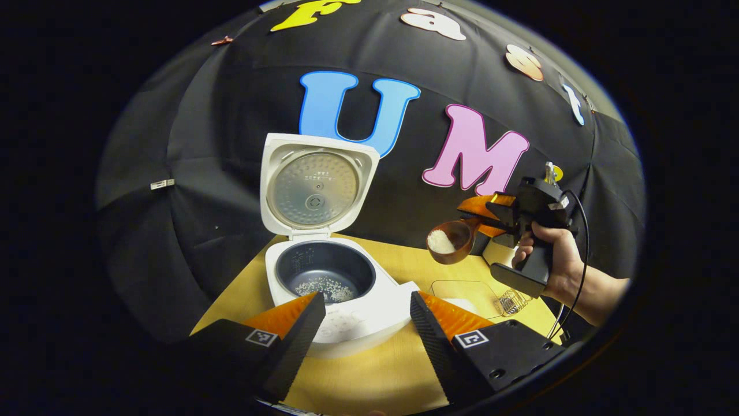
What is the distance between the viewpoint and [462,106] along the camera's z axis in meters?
0.401

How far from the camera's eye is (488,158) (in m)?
0.493

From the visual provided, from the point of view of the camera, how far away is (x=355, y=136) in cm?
47.8

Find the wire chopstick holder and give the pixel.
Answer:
[511,300]

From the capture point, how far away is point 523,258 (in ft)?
0.604

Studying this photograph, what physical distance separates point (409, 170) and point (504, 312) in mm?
642

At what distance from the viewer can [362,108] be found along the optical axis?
43.0 centimetres

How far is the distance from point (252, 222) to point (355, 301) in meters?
0.629

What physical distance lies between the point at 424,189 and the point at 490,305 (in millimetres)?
518

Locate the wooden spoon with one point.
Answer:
(454,237)

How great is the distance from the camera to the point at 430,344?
7.9cm

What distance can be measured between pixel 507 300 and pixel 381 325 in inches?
21.93

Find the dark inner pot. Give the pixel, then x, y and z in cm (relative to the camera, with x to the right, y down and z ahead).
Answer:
(325, 271), at (-11.5, 17.5, 46.2)

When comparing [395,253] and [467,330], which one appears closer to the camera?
[467,330]

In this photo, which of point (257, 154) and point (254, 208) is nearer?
point (257, 154)

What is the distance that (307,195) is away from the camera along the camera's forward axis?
37.2cm

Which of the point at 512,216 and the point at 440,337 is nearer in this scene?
the point at 440,337

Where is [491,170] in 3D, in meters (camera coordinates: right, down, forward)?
(0.422, -0.168, 0.518)

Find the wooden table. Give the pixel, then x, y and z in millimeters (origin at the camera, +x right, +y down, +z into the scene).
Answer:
(404, 260), at (138, 202, 683)

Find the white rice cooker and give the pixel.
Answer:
[340,288]

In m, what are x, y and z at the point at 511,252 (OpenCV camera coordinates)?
(0.611, 0.185, 0.601)

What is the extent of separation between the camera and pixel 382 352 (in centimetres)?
29.8
